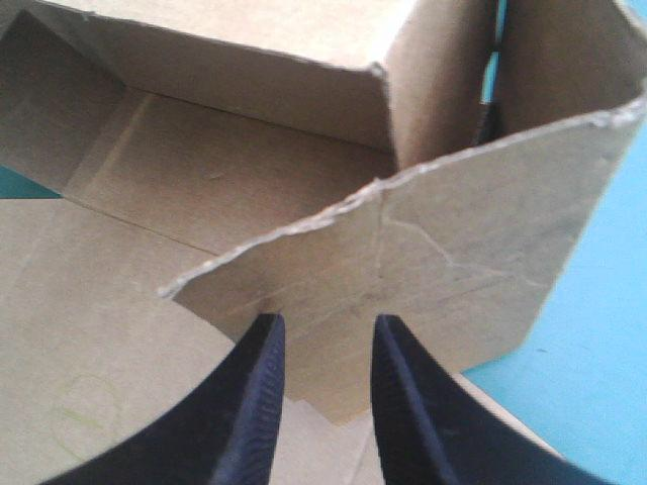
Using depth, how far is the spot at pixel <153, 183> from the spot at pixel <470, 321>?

23 centimetres.

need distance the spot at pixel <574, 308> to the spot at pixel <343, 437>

13 centimetres.

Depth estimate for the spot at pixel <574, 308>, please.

25 centimetres.

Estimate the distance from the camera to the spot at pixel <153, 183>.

33 centimetres.

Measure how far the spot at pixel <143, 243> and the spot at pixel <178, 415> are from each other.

27 centimetres.

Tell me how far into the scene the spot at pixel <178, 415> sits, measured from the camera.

8 centimetres.

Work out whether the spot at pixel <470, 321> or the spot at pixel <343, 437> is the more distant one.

The spot at pixel <343, 437>.

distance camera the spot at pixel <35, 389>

32 centimetres.

